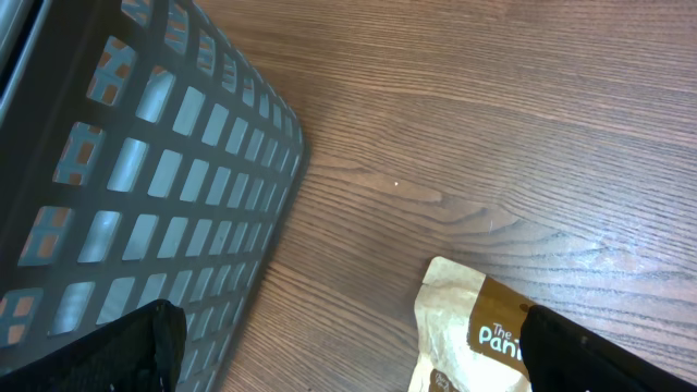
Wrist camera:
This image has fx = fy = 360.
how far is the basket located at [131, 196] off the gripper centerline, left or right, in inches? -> For the basket located at [131, 196]: 4.2 inches to the left.
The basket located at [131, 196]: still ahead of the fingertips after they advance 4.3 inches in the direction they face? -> No
